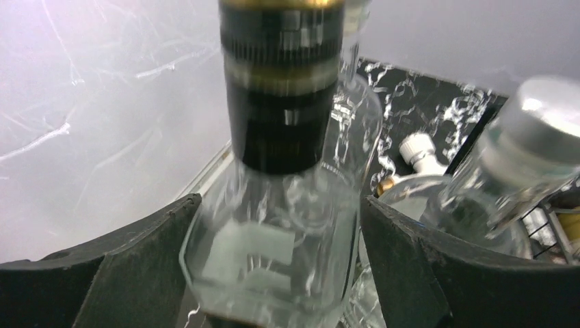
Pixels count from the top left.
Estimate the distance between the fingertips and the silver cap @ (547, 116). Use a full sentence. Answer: Distance from the claw tips to the silver cap @ (547, 116) is estimated at 10.9cm.
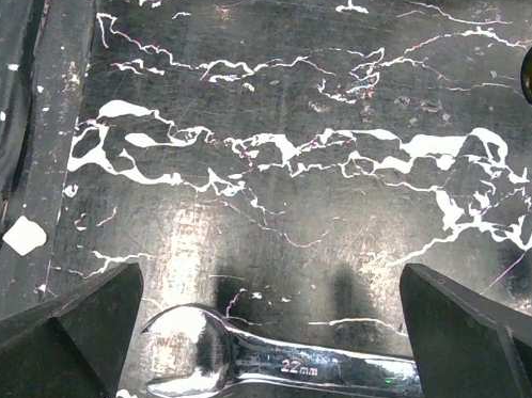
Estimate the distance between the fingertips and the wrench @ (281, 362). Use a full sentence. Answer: Distance from the claw tips to the wrench @ (281, 362) is estimated at 8.1cm.
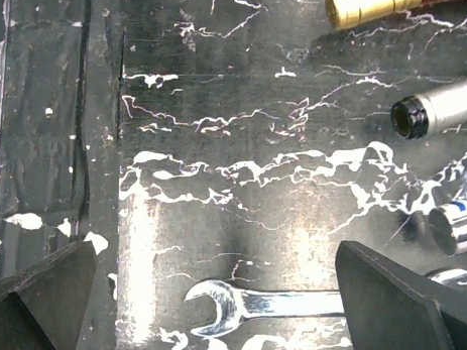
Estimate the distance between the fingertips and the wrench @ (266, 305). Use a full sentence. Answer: Distance from the claw tips to the wrench @ (266, 305) is estimated at 20.0cm.
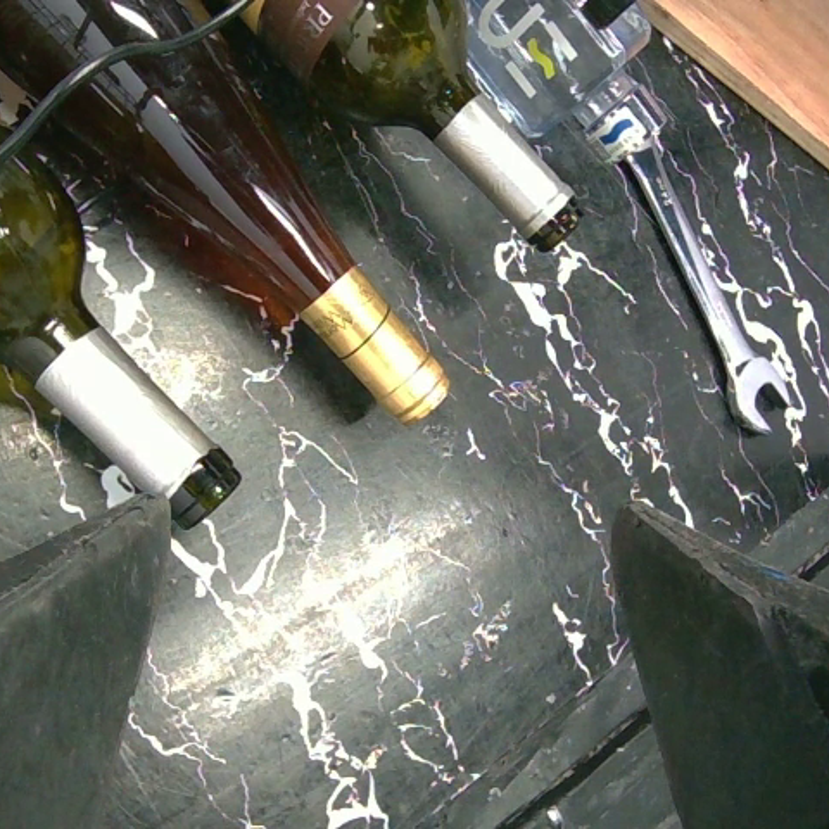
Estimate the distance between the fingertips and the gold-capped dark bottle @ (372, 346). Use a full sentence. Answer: Distance from the claw tips to the gold-capped dark bottle @ (372, 346) is estimated at 14.7cm.
